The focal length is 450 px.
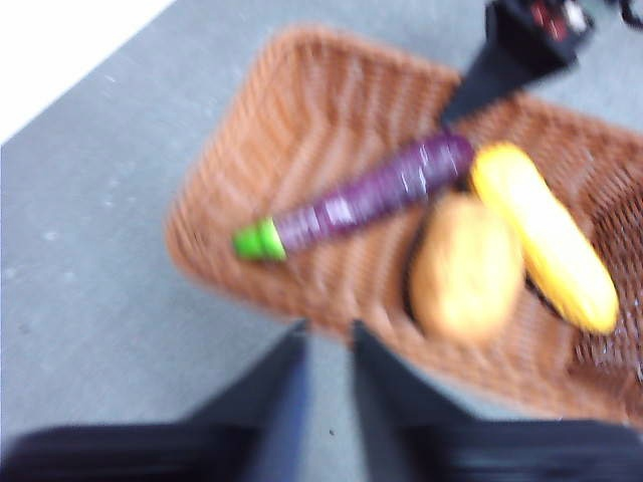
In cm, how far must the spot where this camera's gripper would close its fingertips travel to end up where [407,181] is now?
21.8

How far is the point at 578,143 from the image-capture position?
345 mm

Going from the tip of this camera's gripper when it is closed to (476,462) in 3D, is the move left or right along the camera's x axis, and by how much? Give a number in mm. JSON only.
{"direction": "right", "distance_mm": 17}

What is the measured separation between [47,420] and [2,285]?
18.8 centimetres

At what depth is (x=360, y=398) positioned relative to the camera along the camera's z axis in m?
0.113

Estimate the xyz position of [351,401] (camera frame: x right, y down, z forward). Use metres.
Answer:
(0.021, 0.151, 0.433)

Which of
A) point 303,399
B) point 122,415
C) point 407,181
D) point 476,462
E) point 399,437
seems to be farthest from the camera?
point 122,415

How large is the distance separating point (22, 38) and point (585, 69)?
2.417ft

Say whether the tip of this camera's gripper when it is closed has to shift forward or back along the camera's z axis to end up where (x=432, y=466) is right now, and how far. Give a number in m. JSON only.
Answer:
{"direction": "back", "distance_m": 0.069}

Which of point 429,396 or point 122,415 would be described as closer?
point 429,396

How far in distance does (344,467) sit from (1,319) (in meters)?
0.433

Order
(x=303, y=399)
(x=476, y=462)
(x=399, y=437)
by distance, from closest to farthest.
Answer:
1. (x=476, y=462)
2. (x=399, y=437)
3. (x=303, y=399)

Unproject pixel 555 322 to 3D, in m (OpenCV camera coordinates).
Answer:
(0.168, 0.060, 0.342)

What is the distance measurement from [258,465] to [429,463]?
1.20 inches

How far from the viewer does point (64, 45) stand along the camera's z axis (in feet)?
2.175

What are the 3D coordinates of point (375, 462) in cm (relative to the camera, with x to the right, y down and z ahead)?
(1.0, 4.8, 10.0)

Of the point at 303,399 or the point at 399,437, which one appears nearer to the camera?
the point at 399,437

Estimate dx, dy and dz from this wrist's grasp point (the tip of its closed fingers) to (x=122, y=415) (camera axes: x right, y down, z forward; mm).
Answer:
(-212, 151, 338)

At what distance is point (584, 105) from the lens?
0.553 m

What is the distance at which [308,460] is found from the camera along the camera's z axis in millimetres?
428

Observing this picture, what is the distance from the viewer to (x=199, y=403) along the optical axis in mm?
462

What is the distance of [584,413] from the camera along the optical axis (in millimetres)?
266

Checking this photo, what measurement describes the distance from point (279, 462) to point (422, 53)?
62.8 centimetres

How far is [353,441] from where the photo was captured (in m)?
0.425

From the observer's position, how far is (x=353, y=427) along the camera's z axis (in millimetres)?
428

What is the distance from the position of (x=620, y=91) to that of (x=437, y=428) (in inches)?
24.92

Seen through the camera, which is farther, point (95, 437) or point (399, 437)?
point (399, 437)
